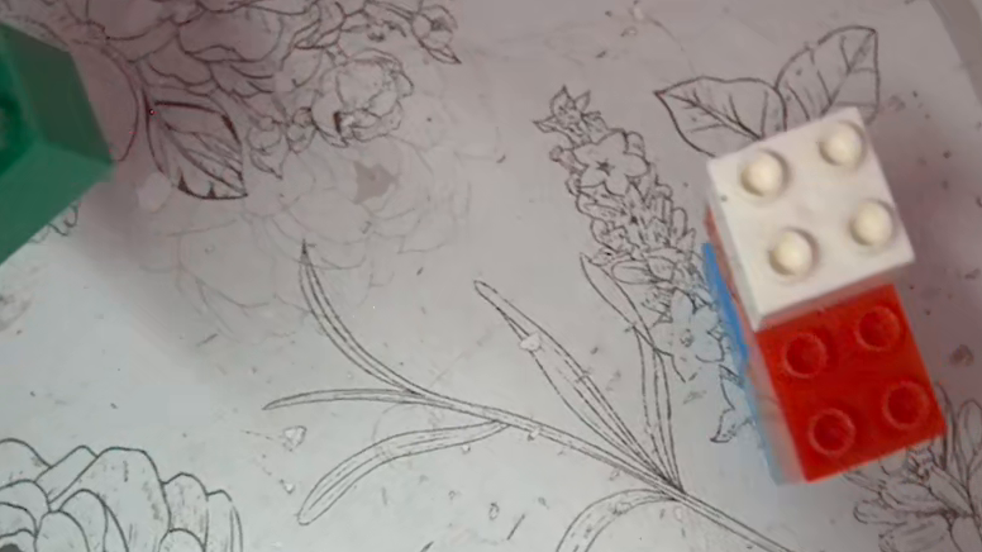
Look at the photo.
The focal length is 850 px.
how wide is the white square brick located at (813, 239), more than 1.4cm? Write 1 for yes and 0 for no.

1

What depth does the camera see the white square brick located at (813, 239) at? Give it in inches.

6.6in.

